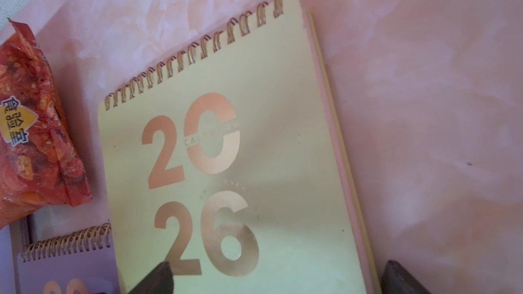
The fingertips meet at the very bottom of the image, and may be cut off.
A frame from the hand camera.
<question>How far past the fingertips, in the pointing direction, is the orange snack packet? (Unit: cm) A rough figure will do. Spell it out.</question>
<answer>nine centimetres</answer>
<question>Figure out the three-component gripper-frame offset to the pale peach calendar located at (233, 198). (Unit: cm) A rough figure will do. Spell it out.</question>
<answer>left two centimetres; up one centimetre; forward three centimetres</answer>
<question>How do I reposition the tool tip sideways and up or down so it's aimed at the orange snack packet? (Unit: cm) A rough figure will do. Spell it out.</question>
<answer>left nineteen centimetres; up three centimetres</answer>
